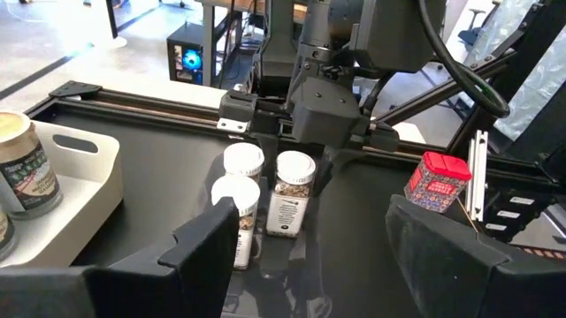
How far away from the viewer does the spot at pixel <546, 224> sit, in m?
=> Roughly 1.644 meters from the viewpoint.
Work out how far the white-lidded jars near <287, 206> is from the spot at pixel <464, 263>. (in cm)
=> It's about 27.1 centimeters.
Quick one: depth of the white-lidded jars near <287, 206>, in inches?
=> Maybe 13.1 inches.
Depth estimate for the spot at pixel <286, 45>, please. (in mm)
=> 429 millimeters.
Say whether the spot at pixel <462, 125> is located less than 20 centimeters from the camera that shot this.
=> no
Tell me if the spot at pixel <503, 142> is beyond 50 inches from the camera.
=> yes
